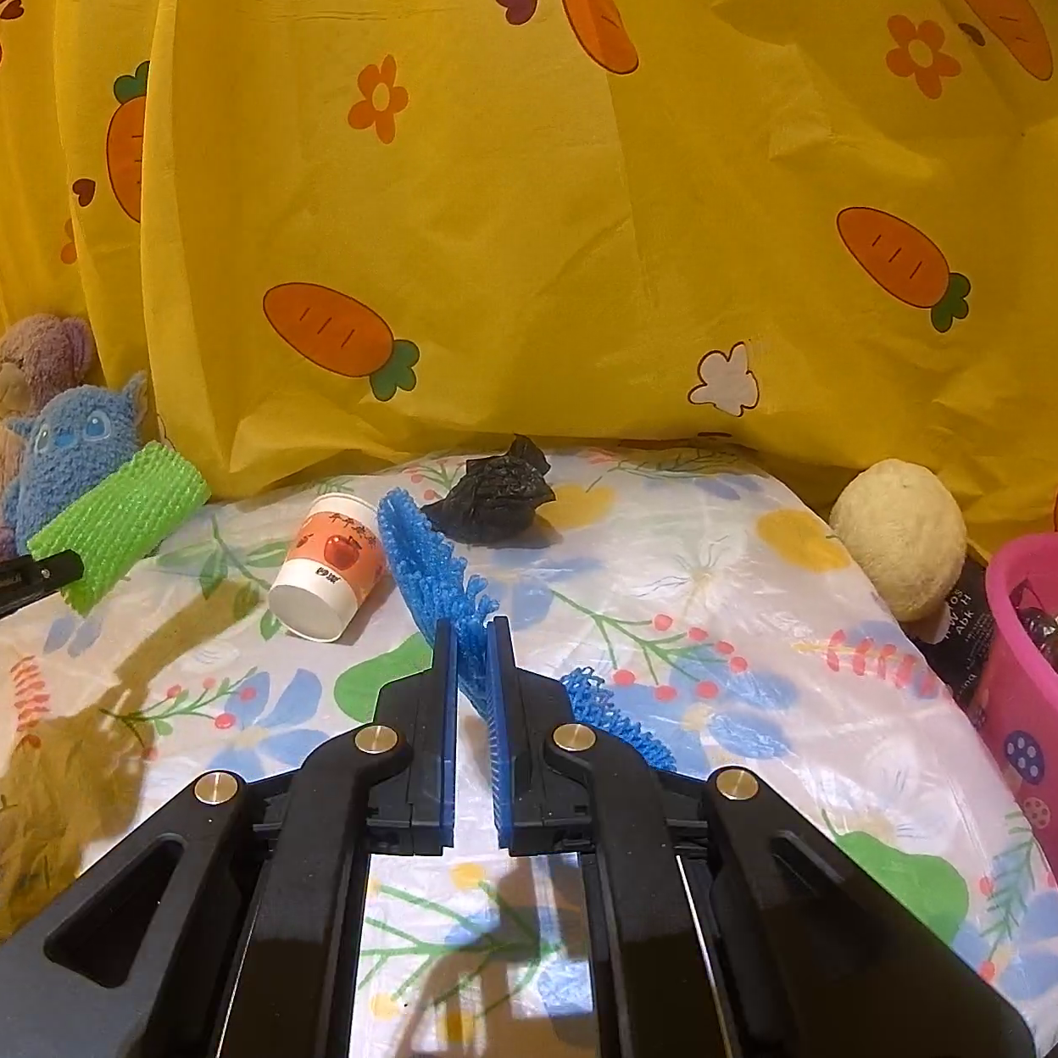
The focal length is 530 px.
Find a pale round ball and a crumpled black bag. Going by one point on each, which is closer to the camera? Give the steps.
Pale round ball: pixel (898, 533), depth ≈ 31.6 cm
Crumpled black bag: pixel (495, 491), depth ≈ 38.0 cm
Depths: 31.6 < 38.0
Closer to the camera: pale round ball
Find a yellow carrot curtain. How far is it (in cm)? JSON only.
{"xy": [559, 211], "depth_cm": 32.0}
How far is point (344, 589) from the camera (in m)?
0.315
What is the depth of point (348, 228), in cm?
42.2
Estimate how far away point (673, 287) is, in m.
0.330
